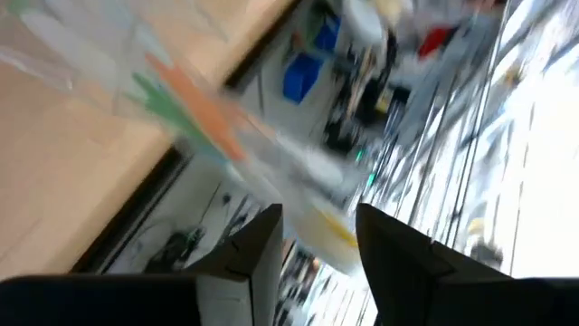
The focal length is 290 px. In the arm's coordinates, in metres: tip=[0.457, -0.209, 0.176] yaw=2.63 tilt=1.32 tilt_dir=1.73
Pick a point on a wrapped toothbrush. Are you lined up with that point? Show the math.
Wrapped toothbrush: at (194, 122)
Going straight down, the gripper lands: left of the image
Offset right in the image ≈ 0.020 m
Offset up in the image ≈ -0.013 m
Image right, in the arm's axes = (cos(yaw), sin(yaw)) = (cos(2.63), sin(2.63)) = (-0.872, 0.490)
Image up, in the arm's axes = (-sin(yaw), cos(yaw)) = (-0.490, -0.872)
Move = offset right × image right + offset up × image up = 0.020 × (-0.872, 0.490) + (-0.013) × (-0.490, -0.872) = (-0.011, 0.021) m
New position = tip + move = (0.457, -0.209) + (-0.011, 0.021) = (0.446, -0.188) m
Distance to move = √((-0.011)² + 0.021²) = 0.024 m
Lined up (within 0.02 m)? 0.024 ≥ 0.02, so no
